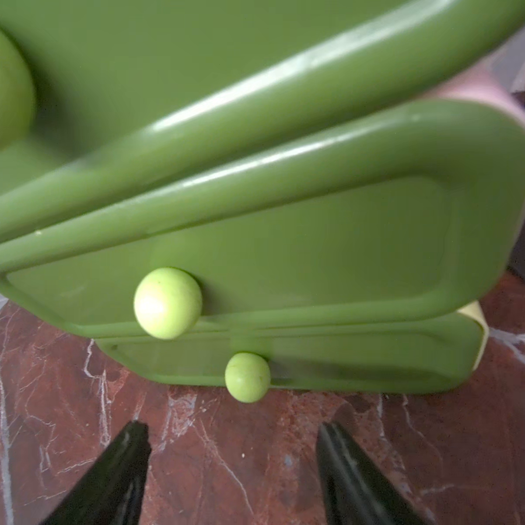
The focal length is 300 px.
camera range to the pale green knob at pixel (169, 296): 9.9 centimetres
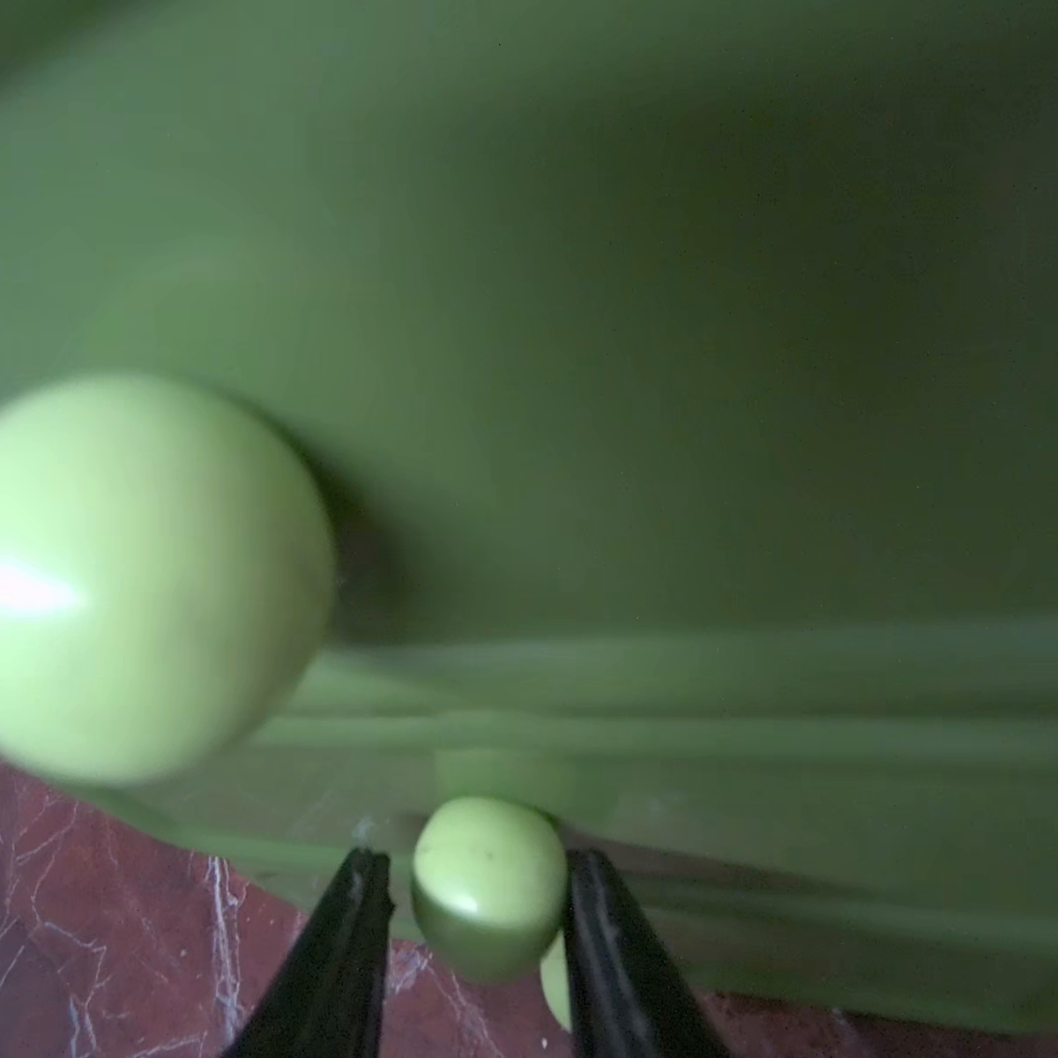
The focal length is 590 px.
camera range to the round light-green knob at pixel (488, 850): 8.2 centimetres
